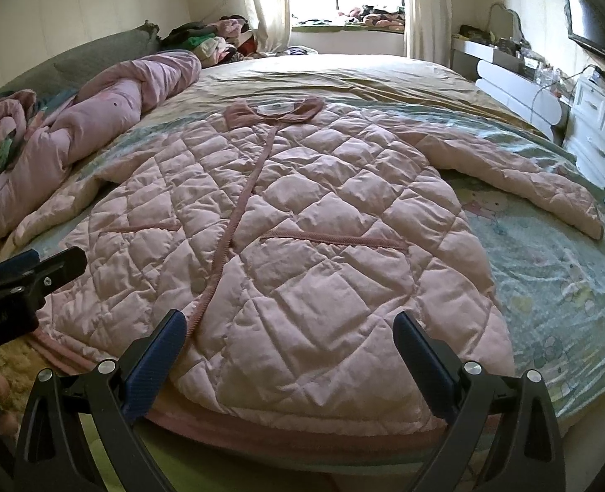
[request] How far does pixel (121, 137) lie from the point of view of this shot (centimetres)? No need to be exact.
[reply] ~69 centimetres
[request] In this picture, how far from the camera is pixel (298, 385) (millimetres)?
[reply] ~150 millimetres
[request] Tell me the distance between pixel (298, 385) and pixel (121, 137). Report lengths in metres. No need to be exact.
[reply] ~0.97 metres
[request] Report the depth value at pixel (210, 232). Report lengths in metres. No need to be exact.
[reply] ~0.26 metres
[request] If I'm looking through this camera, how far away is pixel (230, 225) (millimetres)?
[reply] ~267 millimetres
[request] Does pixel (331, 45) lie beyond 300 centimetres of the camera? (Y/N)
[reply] N
